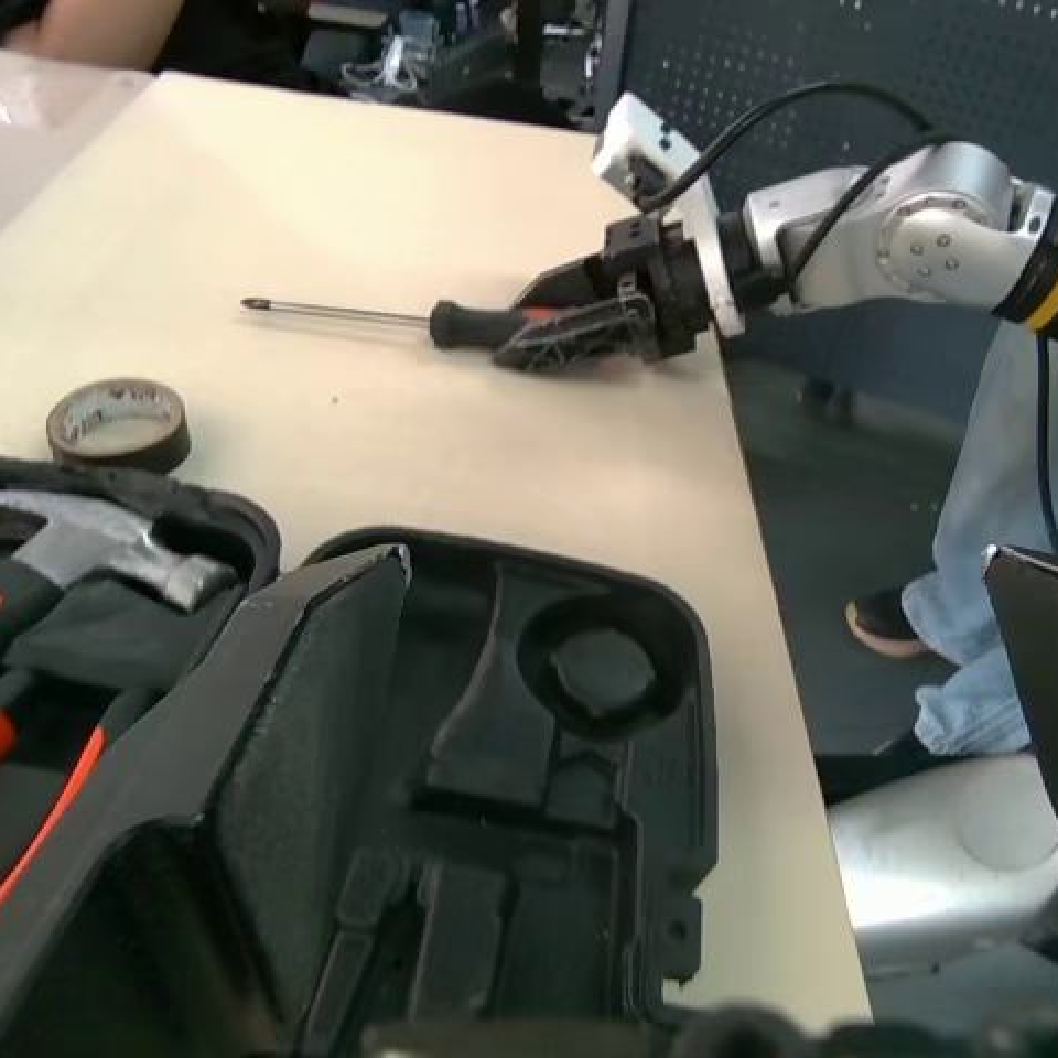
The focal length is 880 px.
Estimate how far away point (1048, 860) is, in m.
0.405
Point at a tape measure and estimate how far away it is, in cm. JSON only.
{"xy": [115, 419], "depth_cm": 35.3}
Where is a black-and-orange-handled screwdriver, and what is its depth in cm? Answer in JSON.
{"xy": [455, 325], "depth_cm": 44.2}
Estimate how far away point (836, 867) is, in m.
0.274
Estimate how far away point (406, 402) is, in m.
0.409
